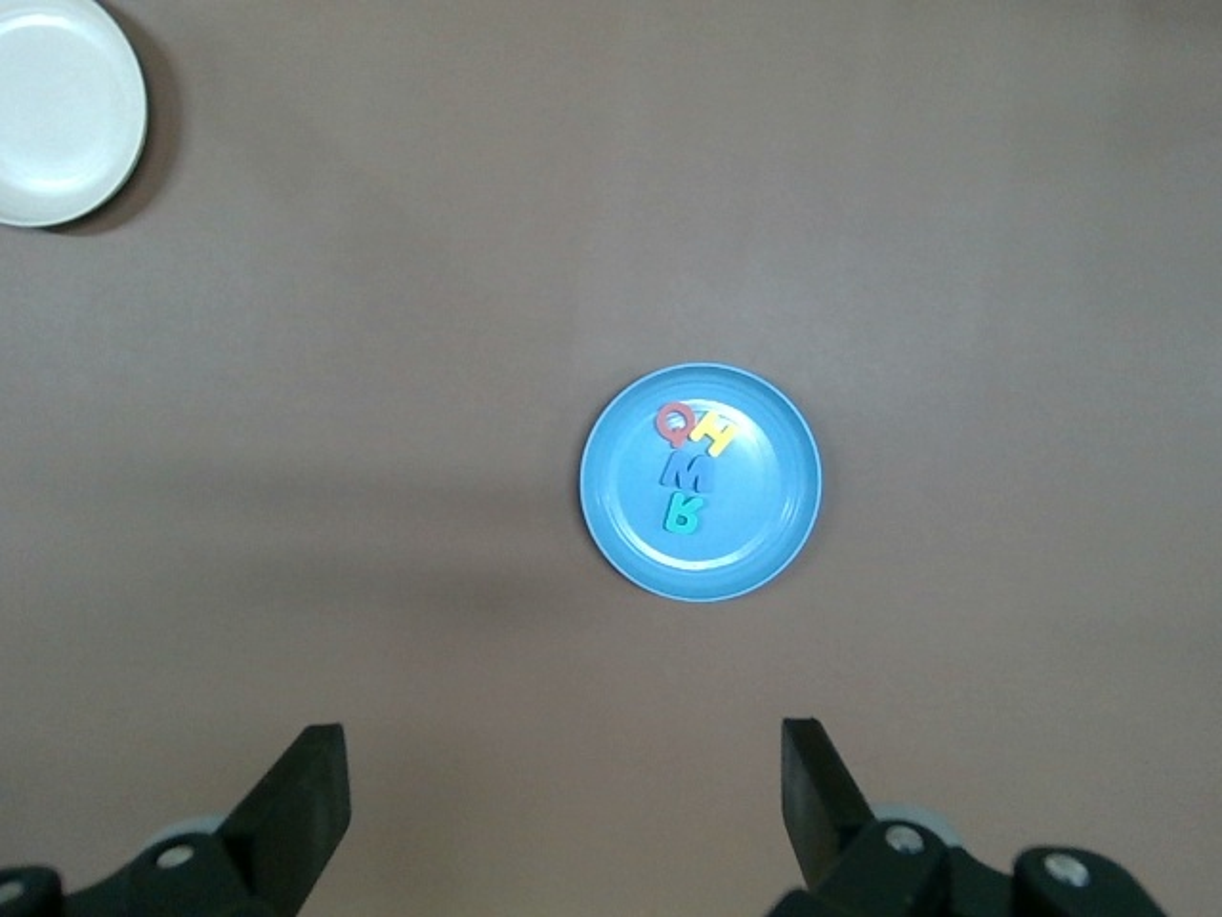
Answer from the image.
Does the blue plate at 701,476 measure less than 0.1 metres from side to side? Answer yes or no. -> no
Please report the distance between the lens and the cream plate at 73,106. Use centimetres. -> 60.8 centimetres
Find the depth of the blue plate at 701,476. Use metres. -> 0.623 metres
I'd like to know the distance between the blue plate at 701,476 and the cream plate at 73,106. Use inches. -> 23.9 inches
